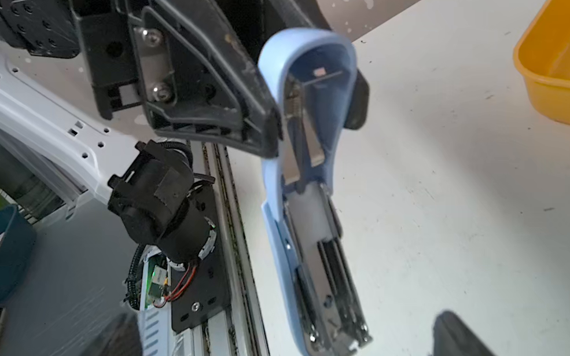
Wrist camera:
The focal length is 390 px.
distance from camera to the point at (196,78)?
6 in
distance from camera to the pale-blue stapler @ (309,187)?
5 in
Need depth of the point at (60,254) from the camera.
26 in
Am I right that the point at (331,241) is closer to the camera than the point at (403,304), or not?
yes
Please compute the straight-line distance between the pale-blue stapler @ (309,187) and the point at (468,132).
15 in
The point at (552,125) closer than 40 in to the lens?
yes
